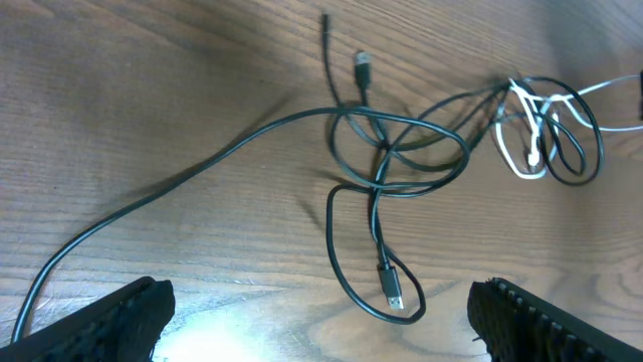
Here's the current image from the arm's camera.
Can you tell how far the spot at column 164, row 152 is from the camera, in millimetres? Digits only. 235
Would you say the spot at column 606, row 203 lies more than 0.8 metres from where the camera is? no
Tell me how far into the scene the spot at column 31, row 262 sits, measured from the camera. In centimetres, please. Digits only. 19.9
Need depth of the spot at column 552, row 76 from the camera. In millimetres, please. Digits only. 449
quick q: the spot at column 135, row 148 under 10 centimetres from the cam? no
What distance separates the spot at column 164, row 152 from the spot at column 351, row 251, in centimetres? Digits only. 17.3
